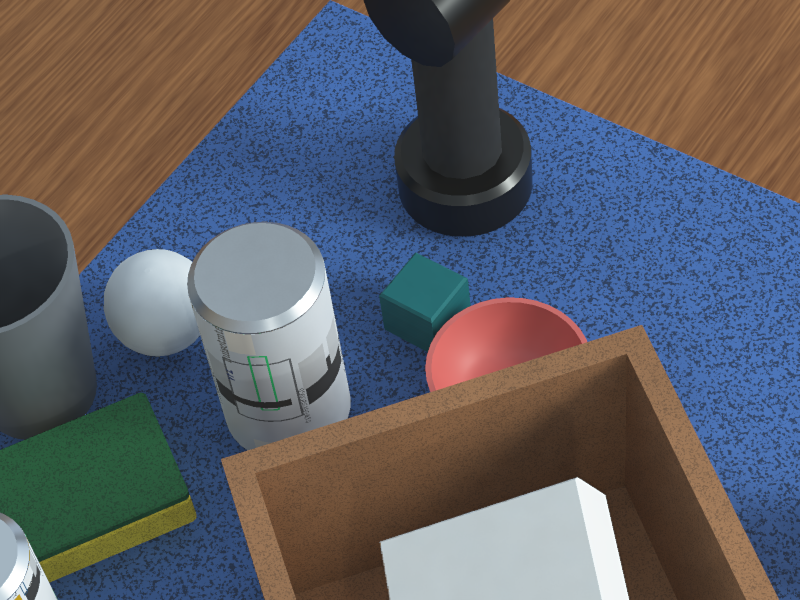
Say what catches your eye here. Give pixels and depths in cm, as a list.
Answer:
- can (269, 332): 89.9 cm

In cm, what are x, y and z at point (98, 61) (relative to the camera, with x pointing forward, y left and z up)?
(209.2, 32.6, 25.8)

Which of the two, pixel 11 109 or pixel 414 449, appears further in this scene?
pixel 11 109

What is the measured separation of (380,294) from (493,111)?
114mm

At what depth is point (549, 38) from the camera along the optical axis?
2054 mm

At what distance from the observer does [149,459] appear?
0.968 metres

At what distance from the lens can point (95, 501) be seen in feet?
3.138

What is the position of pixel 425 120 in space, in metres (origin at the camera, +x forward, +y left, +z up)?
(1.022, -0.013, 0.095)

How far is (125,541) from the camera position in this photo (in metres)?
0.963

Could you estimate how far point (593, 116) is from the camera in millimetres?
1113

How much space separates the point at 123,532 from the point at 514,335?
227 mm

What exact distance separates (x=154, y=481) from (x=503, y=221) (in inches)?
9.69

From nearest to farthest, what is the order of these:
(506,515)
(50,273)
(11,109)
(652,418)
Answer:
1. (506,515)
2. (652,418)
3. (50,273)
4. (11,109)

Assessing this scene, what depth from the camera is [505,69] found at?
2034 millimetres

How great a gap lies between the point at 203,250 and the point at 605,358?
0.658 ft

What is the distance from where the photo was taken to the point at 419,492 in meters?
0.907

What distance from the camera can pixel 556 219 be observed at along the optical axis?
1071mm
